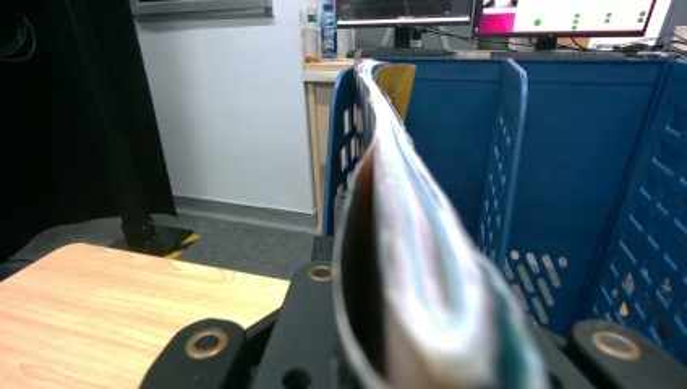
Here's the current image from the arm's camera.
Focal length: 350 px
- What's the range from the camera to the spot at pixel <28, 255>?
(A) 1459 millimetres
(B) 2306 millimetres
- (A) 1459 millimetres
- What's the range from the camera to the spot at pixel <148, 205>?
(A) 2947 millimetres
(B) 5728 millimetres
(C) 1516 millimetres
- (C) 1516 millimetres
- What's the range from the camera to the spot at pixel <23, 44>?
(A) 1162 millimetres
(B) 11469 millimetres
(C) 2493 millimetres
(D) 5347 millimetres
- (A) 1162 millimetres
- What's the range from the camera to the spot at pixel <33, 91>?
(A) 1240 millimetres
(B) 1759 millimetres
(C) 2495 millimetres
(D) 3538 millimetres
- (A) 1240 millimetres
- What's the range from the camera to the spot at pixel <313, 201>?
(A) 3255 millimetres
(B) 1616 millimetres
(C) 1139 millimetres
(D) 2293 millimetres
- (B) 1616 millimetres
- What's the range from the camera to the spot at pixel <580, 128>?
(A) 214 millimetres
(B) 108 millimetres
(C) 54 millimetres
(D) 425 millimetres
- (A) 214 millimetres
